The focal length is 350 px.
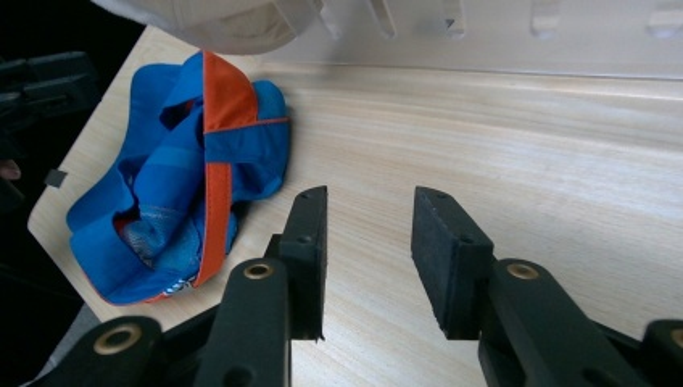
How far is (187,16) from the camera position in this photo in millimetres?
168

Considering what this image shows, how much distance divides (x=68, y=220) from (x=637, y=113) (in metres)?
0.378

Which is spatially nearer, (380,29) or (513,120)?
(513,120)

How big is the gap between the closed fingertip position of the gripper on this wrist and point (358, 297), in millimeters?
78

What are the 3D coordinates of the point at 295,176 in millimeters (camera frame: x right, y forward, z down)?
(-30, 229, -11)

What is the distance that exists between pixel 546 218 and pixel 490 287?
9.9 cm

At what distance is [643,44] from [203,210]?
25.5 centimetres

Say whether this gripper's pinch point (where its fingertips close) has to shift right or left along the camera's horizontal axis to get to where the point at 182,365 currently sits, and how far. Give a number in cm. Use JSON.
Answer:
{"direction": "left", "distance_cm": 3.6}

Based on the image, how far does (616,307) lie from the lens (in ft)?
0.413

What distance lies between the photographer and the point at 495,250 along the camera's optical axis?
0.501 ft

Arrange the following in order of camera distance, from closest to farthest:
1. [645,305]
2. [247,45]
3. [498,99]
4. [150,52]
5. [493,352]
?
[493,352]
[645,305]
[498,99]
[247,45]
[150,52]

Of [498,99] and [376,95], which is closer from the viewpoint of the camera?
[498,99]

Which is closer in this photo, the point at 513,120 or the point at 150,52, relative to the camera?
the point at 513,120

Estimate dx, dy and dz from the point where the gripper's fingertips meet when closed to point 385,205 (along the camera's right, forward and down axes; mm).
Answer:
(15, 76, 0)

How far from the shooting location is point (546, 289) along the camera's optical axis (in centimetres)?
6.2

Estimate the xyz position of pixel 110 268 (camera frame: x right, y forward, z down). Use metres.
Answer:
(-0.159, 0.240, 0.052)

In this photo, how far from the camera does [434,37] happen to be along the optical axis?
178 mm

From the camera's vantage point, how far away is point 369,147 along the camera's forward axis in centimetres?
20.8

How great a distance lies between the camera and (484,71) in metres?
0.187

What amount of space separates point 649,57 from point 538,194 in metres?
0.066

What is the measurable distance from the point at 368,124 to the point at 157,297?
0.176 meters

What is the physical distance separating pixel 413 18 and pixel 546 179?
0.099 m

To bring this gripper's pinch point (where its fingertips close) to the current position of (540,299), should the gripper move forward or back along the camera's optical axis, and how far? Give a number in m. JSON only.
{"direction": "back", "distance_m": 0.053}

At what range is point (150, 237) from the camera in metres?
0.248

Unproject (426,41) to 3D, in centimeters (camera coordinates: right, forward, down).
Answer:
(4.5, 18.4, -8.0)

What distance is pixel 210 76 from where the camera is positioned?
225mm

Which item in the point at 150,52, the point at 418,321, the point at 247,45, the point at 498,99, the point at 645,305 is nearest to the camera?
the point at 645,305
